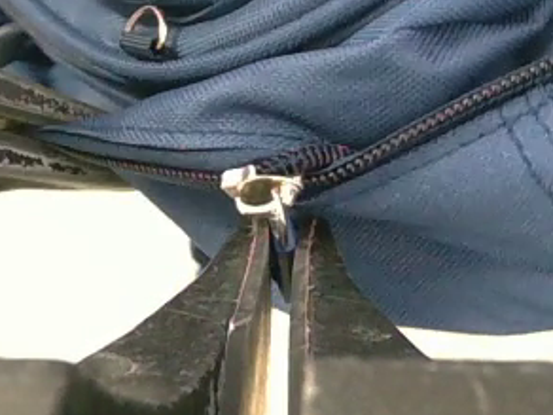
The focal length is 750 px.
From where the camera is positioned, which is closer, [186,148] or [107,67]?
[186,148]

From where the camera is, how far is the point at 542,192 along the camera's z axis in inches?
4.61

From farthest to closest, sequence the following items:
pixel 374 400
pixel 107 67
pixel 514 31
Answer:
pixel 107 67
pixel 514 31
pixel 374 400

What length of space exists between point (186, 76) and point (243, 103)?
1.8 centimetres

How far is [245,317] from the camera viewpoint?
0.306 ft

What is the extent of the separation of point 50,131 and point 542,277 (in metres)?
0.10

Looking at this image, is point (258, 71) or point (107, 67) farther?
point (107, 67)

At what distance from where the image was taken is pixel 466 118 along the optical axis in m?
0.12

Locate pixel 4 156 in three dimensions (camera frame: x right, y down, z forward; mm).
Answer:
(-55, -11, 154)

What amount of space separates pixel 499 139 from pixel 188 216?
0.210 ft

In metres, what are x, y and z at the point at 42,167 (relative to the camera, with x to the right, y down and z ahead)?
(-0.049, -0.009, 0.160)

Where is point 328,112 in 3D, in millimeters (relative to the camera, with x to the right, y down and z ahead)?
(9, -16, 125)

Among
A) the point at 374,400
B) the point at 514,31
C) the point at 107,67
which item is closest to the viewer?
the point at 374,400

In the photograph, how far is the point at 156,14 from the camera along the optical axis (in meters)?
0.14

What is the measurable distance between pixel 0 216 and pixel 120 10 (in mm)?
353

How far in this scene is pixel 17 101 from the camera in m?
0.15

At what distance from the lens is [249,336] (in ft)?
0.29

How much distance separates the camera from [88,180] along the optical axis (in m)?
0.17

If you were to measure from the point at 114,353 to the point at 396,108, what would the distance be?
6.4 centimetres

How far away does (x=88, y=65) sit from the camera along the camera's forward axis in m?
0.15

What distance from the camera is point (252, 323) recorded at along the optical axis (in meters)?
0.09

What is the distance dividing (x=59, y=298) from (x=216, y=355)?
0.38 metres

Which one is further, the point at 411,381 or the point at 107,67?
the point at 107,67
